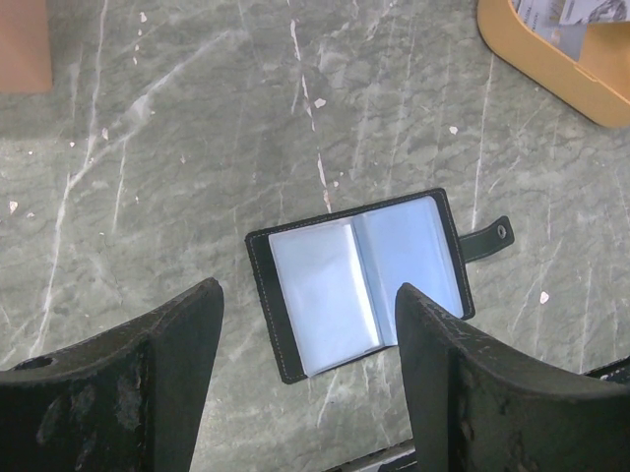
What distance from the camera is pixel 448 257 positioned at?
31.7 cm

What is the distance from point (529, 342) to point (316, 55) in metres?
0.283

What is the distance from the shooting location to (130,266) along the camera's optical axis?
0.267 meters

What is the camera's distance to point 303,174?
0.991 ft

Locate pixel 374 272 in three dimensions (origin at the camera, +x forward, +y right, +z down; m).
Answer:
(0.300, 0.042, 0.026)

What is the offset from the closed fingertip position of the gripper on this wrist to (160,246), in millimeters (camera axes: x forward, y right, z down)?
(123, -95, -12)

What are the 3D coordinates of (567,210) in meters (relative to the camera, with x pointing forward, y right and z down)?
(0.365, 0.221, -0.022)

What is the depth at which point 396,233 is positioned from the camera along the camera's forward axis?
30.5 cm

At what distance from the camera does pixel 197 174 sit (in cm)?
28.2

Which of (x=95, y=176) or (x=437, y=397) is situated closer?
(x=437, y=397)

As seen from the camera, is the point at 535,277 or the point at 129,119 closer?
the point at 129,119

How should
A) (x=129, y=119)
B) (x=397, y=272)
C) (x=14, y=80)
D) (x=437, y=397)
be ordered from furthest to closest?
(x=397, y=272), (x=129, y=119), (x=14, y=80), (x=437, y=397)

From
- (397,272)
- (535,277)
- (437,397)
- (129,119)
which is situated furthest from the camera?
(535,277)

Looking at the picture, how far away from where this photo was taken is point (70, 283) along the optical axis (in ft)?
0.842

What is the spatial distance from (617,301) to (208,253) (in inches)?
14.10

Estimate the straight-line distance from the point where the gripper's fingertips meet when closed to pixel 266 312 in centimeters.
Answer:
14.1

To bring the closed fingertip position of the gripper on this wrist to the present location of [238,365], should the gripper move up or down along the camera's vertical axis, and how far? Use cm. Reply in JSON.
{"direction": "down", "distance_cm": 6.7}

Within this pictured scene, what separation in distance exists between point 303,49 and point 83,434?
0.298m

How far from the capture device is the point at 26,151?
0.840 ft

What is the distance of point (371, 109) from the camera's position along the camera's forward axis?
321 mm

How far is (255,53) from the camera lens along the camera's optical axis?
300 mm

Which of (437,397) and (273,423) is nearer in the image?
(437,397)

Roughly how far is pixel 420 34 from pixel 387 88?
0.057 m

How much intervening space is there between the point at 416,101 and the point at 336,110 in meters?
0.068

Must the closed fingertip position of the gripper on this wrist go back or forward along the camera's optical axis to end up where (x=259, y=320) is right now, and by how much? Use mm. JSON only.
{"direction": "forward", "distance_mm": 136}

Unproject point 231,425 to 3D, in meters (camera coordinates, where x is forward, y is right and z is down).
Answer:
(0.275, -0.054, 0.123)

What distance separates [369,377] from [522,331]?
138mm
